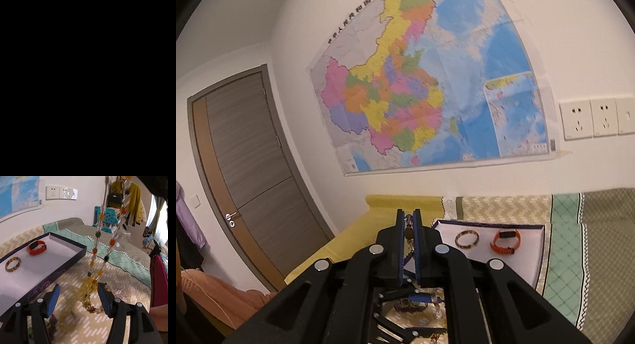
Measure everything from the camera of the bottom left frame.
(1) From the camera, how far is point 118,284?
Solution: I'd estimate 18.3 centimetres.
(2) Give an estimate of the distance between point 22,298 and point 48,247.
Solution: Somewhere around 20.5 centimetres.
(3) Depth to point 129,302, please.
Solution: 14.3 centimetres.
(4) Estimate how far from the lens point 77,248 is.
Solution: Around 26.1 centimetres.
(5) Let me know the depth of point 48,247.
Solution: The camera is 26.5 centimetres from point 48,247.
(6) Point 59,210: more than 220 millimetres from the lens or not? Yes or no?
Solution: Yes.
